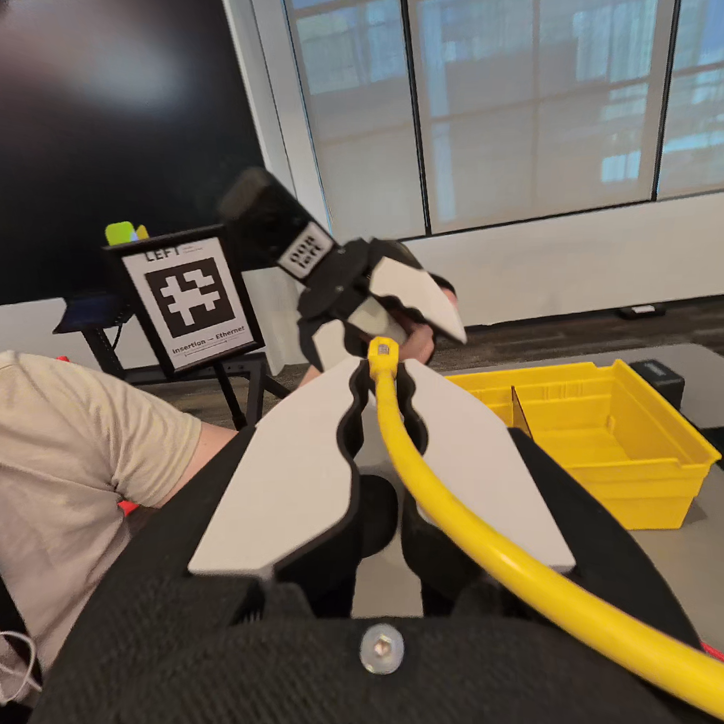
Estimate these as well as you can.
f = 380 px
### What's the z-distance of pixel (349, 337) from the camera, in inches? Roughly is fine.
Depth: 10 inches.

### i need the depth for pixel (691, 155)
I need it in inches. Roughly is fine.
Approximately 96 inches.

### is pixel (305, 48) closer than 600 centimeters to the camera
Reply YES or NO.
YES

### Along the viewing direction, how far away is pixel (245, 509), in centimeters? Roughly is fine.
About 7 centimeters from the camera.

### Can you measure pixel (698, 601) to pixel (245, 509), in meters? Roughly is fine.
0.42 meters or so.

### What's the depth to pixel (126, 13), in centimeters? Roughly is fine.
127 centimeters.

